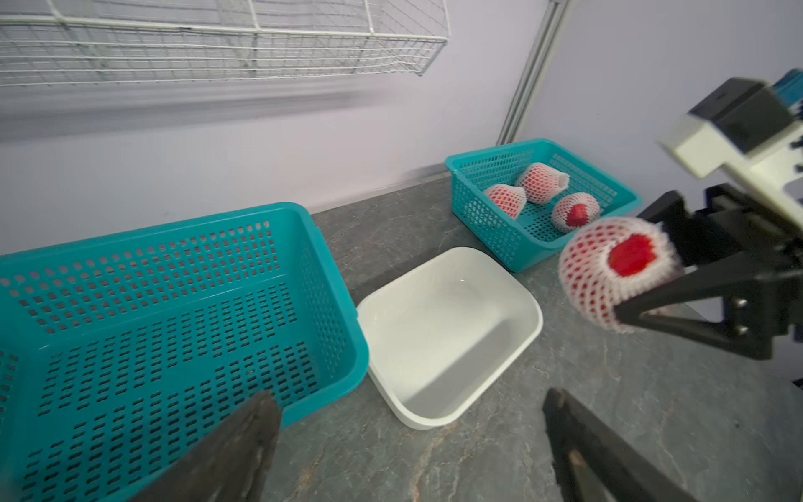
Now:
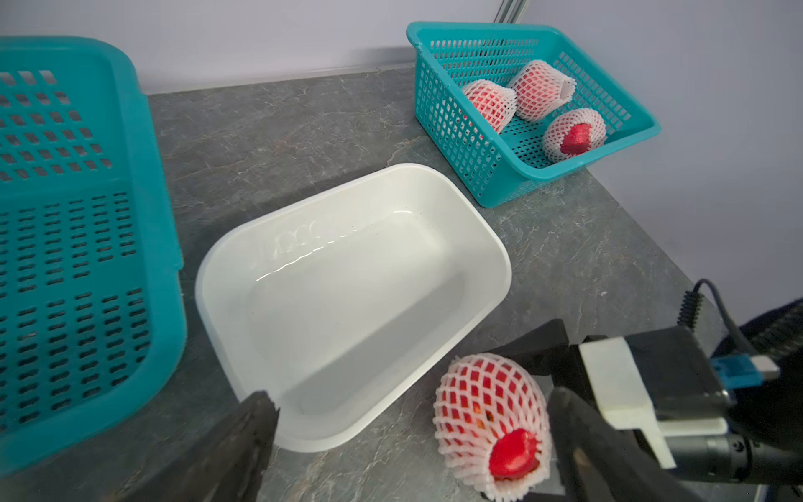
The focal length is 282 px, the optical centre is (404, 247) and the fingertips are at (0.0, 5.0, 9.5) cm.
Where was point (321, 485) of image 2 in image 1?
[431, 470]
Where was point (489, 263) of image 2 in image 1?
[525, 312]
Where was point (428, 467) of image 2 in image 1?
[503, 462]
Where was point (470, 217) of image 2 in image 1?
[506, 280]
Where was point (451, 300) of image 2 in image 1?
[502, 340]
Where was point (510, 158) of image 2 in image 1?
[528, 237]
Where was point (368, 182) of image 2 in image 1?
[435, 263]
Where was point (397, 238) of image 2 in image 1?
[457, 298]
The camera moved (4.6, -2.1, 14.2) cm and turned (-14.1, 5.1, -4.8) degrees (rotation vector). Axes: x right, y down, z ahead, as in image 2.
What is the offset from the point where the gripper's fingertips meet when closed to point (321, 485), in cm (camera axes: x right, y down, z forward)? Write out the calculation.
Match in image 1: (431, 470)
Lens distortion: small
With the camera's turn undone = (431, 470) rotated by (14.1, -5.1, 4.8) degrees = (390, 374)
Parallax in y = 374 − 485 = -111 px
Pixels from centre = 374 − 247 = 127 px
Depth = (focal length × move down − pixels from centre × move ahead) / parallax = (282 × (-2.1) − 127 × 14.2) / (-111) = (-592.2 − 1803.4) / (-111) = -2395.6 / (-111) = 21.6 cm
Right of the camera ≈ -6.3 cm
Down from the camera ≈ 17.1 cm
Offset = (right, down, depth) − fingertips = (-6.3, 17.1, 21.6) − (0.0, 5.0, 9.5) = (-6.3, 12.1, 12.1) cm
Between the fingers? no
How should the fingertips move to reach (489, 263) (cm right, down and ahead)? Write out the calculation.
Match in image 1: (525, 312)
Lens distortion: small, but non-square pixels can throw off triangulation
Depth by eye ≈ 28.8 cm
Right of the camera = (x − centre x) × depth / focal length = (489 − 404) × 28.8 / 282 = 8.7 cm
Down from the camera = (y − centre y) × depth / focal length = (263 − 247) × 28.8 / 282 = 1.6 cm
Offset = (right, down, depth) − fingertips = (8.7, 1.6, 28.8) − (0.0, 5.0, 9.5) = (8.7, -3.4, 19.3) cm
Between the fingers? no
